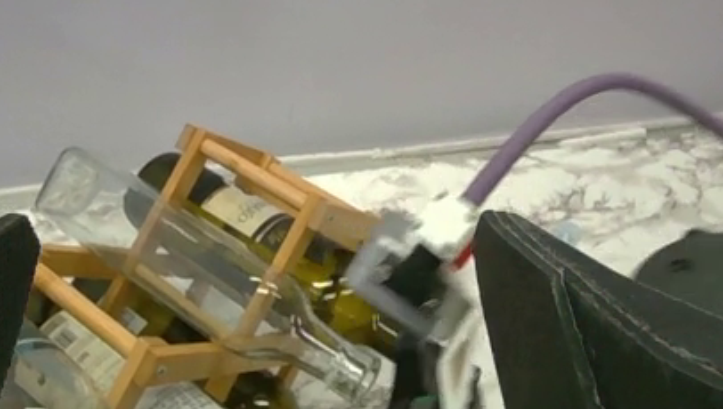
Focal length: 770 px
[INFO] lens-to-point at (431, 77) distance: 34.6 in
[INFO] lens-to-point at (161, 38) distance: 29.5 in
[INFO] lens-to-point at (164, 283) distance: 20.2 in
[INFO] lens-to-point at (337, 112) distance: 34.5 in
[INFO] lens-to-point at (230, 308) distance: 20.0 in
